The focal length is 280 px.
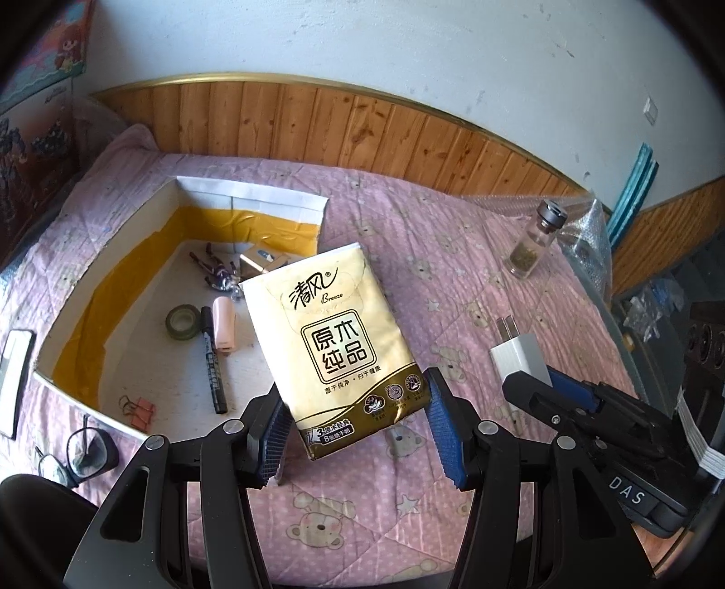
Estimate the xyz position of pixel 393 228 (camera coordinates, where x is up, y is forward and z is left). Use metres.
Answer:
(0.143, 0.544, -0.068)

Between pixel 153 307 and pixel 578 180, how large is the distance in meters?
1.173

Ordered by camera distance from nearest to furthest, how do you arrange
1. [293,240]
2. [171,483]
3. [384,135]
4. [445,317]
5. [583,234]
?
[171,483] → [293,240] → [445,317] → [384,135] → [583,234]

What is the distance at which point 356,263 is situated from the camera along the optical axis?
0.114m

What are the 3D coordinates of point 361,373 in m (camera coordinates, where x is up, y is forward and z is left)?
(-0.027, 0.100, -0.001)

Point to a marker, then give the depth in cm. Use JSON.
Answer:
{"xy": [213, 358], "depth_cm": 27.1}

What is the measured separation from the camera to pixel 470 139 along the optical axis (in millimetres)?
619

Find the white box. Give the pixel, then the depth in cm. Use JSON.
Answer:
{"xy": [254, 195], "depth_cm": 32.2}

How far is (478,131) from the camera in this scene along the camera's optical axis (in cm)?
59.9

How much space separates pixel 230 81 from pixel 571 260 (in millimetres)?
1133

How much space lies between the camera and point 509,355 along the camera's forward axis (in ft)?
0.472

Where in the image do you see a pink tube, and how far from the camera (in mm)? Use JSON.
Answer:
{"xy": [224, 330], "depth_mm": 278}

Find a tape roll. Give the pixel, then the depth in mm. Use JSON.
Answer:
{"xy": [182, 322], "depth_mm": 296}

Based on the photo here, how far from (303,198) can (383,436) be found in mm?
295

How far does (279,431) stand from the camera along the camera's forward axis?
0.087 meters

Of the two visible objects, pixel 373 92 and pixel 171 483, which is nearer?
pixel 171 483

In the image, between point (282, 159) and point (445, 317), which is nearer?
point (445, 317)

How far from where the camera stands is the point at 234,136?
58.2 centimetres

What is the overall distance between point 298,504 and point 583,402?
251 mm

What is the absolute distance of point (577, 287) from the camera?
633 mm

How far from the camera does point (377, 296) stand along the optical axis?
11.1 cm
